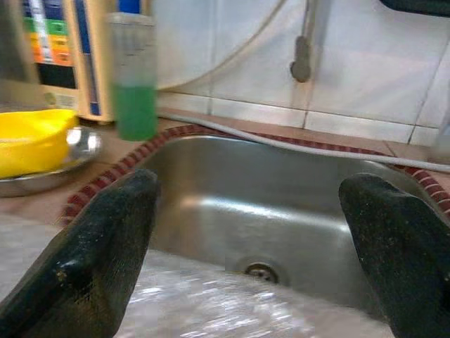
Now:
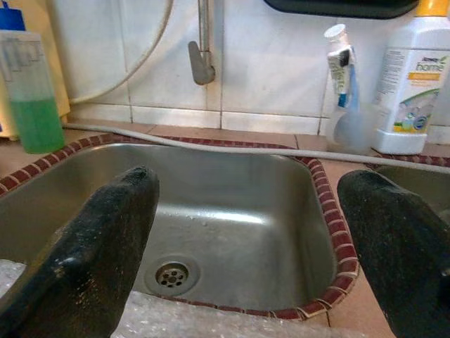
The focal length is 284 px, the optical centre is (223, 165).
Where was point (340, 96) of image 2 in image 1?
out of view
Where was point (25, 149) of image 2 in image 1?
[121, 136]
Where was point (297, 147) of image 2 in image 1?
[394, 155]
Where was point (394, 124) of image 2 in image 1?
out of view
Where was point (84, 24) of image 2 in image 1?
[176, 10]
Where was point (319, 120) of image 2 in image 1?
[413, 127]
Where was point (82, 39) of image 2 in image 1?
[172, 26]
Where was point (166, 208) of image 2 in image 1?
[242, 206]
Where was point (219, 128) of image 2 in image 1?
[302, 128]
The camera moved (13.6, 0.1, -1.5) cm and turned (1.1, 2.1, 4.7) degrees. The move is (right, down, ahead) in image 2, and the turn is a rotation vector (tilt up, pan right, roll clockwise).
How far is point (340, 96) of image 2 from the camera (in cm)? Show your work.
Same point in image 1: out of view, so can't triangulate
Depth ~ 42.2 cm
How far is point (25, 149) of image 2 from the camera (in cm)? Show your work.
Same point in image 1: (121, 136)
Lens distortion: small
Corrected for the turn = (121, 136) rotated by (-1.1, -2.1, -4.7) degrees = (107, 150)
Disparity in x = 107 - 25 = 82 px
Pixels from centre = 107 - 223 = -116 px
Depth = (focal length * move right - pixels from centre * move ahead) / disparity = (284 * 13.6 - (-116) * (-1.5)) / 82 = (3862.4 - 174) / 82 = 3688.4 / 82 = 45.0 cm
